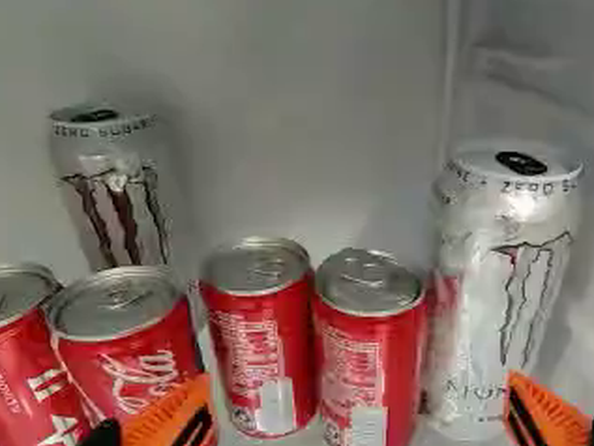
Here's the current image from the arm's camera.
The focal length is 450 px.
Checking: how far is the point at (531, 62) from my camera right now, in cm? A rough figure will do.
25 centimetres

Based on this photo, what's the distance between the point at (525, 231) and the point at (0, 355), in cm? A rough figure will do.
22 centimetres

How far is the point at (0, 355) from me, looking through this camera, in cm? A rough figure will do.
20 centimetres

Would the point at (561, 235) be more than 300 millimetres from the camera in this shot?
No

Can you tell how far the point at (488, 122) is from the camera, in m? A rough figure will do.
0.29 metres

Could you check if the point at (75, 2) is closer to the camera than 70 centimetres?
Yes

